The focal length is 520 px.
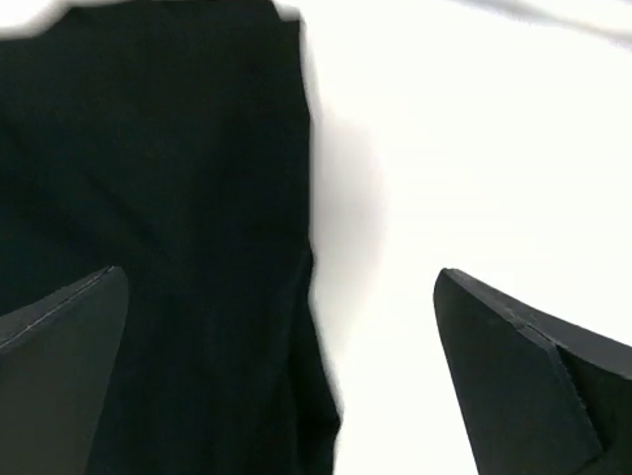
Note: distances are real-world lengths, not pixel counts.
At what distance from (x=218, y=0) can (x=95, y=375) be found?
0.179 m

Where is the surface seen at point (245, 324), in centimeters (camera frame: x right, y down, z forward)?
(-3.1, 3.7, 22.4)

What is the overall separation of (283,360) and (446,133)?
12.0 centimetres

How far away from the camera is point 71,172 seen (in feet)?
0.752

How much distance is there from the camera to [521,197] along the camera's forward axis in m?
0.223

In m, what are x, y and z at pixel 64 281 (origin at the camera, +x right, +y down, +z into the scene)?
(-0.115, 0.020, 0.228)

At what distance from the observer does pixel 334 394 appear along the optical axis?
22.6cm

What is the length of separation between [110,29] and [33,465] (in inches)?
7.95

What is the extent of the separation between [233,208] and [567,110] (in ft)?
0.494

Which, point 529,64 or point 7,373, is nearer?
point 7,373

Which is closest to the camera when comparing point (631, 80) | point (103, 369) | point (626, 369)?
point (626, 369)

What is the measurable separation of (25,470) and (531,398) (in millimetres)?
92

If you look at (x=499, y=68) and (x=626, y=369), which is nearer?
(x=626, y=369)

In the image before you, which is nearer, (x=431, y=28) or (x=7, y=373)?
(x=7, y=373)

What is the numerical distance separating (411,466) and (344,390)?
42 millimetres

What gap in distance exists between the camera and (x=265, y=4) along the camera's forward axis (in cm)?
22.9

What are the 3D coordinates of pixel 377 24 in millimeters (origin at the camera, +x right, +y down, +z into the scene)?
(27, -95, 226)

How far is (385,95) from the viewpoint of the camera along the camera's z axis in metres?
0.226

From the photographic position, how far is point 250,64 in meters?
0.229

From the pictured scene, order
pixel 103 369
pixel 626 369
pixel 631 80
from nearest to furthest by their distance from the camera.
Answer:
1. pixel 626 369
2. pixel 103 369
3. pixel 631 80

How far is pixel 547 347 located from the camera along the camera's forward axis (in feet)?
0.292

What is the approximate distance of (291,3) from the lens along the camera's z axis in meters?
0.228

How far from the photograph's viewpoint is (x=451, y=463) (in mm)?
225
